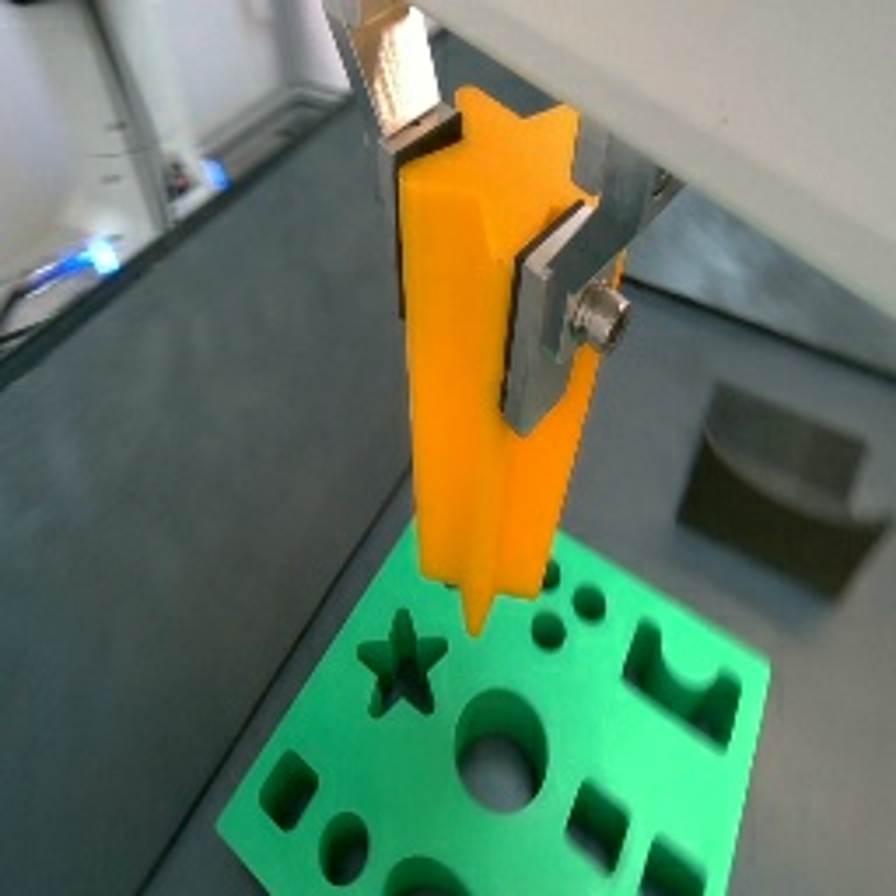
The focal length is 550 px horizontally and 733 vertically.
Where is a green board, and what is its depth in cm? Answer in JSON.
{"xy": [666, 827], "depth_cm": 28.0}
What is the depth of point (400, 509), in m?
0.456
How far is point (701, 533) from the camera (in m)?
0.432
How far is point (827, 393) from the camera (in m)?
0.512
